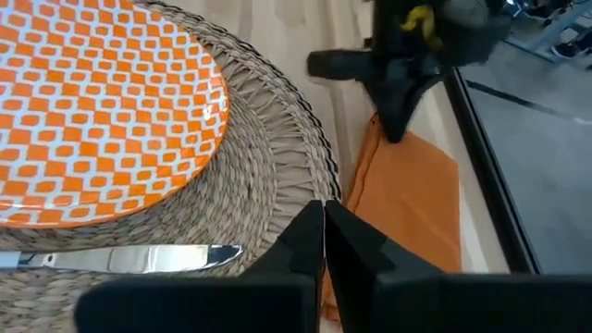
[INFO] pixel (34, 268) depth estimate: 18.3 centimetres
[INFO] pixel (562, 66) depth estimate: 314.4 centimetres
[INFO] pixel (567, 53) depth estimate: 295.8 centimetres
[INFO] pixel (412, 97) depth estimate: 30.1 centimetres
